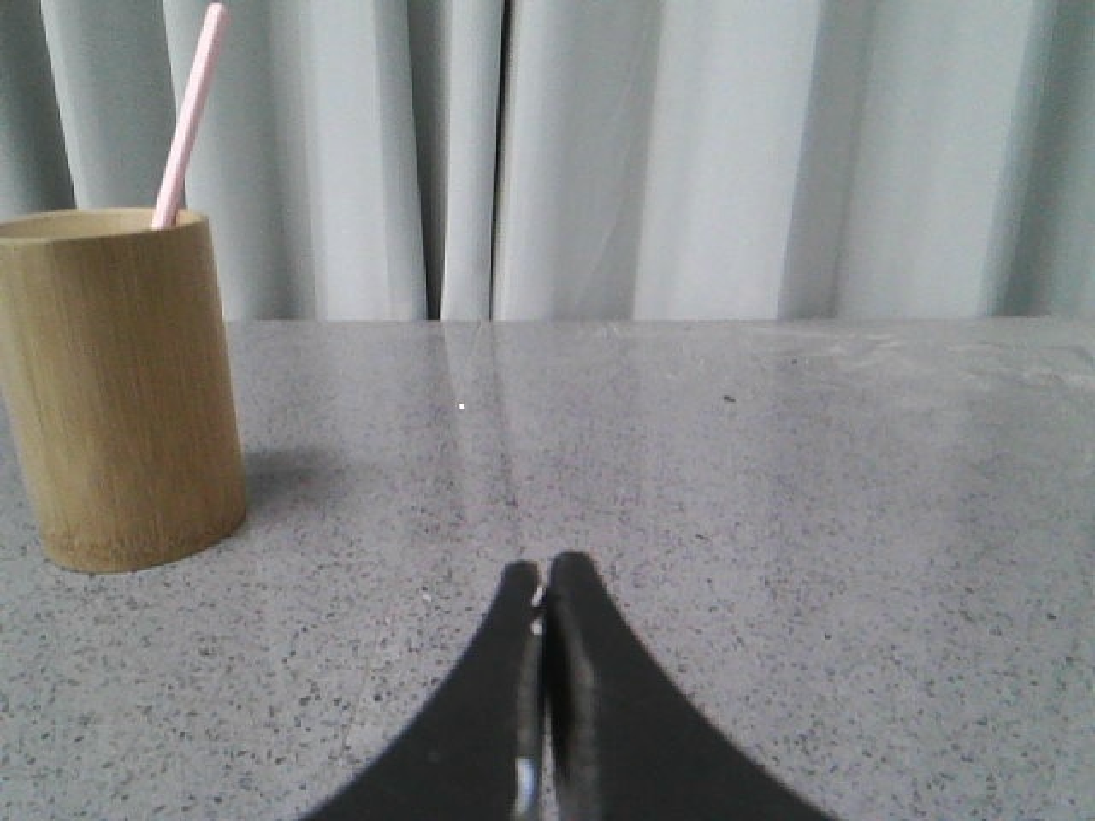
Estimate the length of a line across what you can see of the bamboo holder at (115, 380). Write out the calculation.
Physical span ≈ 14.9 cm
Edges: (93, 210), (140, 566)
Span in pixels = √((140 - 93)² + (566 - 210)²) = 359 px
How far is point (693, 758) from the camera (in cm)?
6.8
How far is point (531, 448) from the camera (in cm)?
44.4
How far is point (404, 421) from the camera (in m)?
0.48
